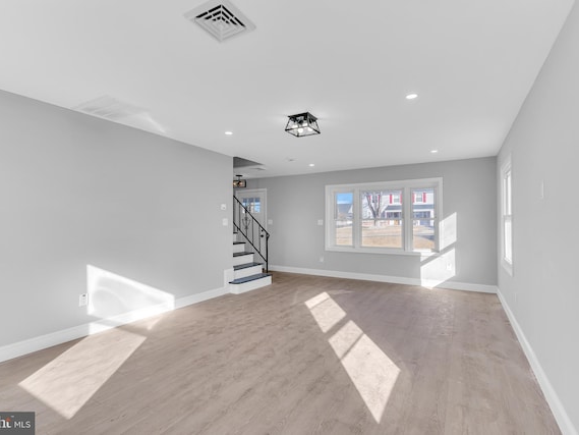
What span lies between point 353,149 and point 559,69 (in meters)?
3.20

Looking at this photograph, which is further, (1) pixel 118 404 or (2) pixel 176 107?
(2) pixel 176 107

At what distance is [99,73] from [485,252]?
639cm

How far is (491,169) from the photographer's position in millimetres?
5614

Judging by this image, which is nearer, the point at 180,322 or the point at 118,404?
the point at 118,404

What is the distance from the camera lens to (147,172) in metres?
4.24

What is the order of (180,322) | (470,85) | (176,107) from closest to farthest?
1. (470,85)
2. (176,107)
3. (180,322)

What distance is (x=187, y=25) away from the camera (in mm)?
1928

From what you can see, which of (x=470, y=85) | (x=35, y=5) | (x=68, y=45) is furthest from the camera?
(x=470, y=85)

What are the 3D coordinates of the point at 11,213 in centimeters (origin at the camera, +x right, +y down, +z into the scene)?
(-272, -4, 295)

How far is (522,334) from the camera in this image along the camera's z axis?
3.21 metres

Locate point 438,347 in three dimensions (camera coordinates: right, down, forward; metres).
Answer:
(1.59, 1.40, 3.23)

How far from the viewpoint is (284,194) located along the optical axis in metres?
8.02

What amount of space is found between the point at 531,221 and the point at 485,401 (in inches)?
64.2

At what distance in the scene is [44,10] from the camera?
71.2 inches

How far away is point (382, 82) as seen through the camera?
8.79 ft

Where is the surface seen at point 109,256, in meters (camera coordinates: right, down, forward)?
(-2.25, 0.48, 3.77)

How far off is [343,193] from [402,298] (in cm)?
298

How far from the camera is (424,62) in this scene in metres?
2.35

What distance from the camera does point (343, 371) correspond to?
271cm

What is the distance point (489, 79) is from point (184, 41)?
2535 mm

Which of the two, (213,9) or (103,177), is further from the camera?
(103,177)

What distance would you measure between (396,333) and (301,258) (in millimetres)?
4253
